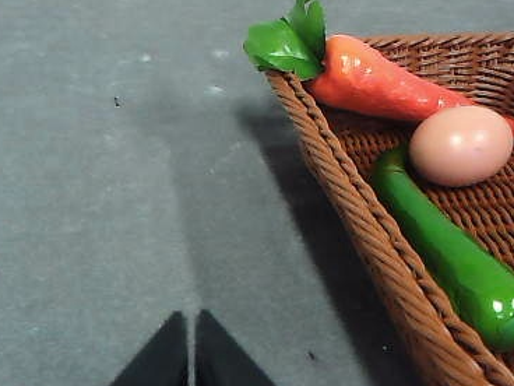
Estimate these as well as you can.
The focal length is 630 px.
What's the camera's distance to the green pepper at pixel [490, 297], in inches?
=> 9.8in
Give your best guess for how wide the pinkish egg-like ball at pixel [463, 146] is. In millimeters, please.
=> 53mm
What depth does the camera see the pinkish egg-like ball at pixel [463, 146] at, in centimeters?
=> 34.1cm
